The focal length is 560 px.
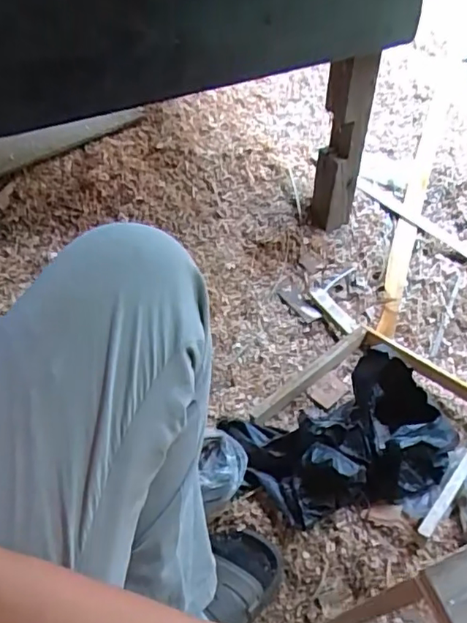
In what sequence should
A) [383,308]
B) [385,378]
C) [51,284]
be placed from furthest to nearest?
[383,308]
[385,378]
[51,284]

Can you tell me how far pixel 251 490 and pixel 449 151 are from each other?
1042mm

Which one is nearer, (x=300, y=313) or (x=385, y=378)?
(x=385, y=378)

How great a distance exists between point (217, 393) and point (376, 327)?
0.301 m

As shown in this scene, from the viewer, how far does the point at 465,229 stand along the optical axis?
1158 mm

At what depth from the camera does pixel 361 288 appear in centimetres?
103.3

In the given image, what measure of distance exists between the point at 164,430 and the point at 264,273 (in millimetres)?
683

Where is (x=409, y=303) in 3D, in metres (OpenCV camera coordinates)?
(0.315, -0.014, 0.997)

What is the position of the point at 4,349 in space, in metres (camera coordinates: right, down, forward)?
(-0.170, 0.028, 0.417)

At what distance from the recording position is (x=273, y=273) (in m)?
1.073

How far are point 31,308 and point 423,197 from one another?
1.009 metres

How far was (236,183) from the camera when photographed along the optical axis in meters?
1.187

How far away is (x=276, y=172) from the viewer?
120.8cm

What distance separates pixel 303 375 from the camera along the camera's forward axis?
88.4cm

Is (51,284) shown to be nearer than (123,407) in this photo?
No

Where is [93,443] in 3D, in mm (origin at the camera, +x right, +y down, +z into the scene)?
(-96, 90, 383)

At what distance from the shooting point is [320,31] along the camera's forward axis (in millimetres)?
790

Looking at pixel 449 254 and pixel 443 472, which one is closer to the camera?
pixel 443 472

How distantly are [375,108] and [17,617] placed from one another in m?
1.493

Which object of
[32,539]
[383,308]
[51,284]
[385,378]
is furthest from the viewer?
[383,308]

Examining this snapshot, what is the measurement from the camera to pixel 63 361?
0.396 metres

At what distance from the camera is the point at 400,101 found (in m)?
1.578

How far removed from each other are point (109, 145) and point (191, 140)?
195mm
